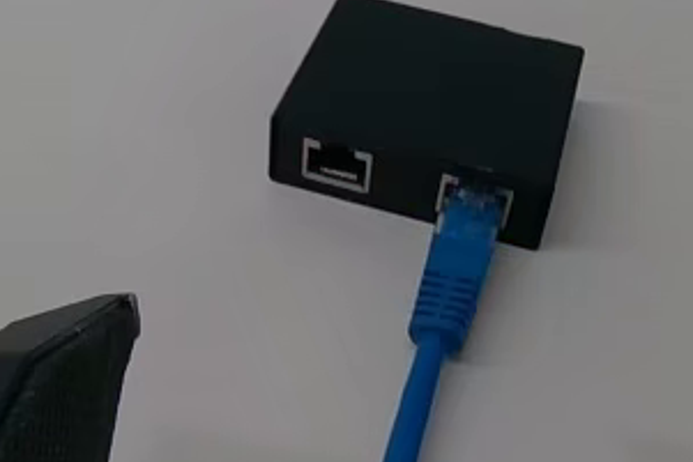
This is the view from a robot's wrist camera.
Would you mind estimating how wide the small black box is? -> 52 mm
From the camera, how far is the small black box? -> 174 mm
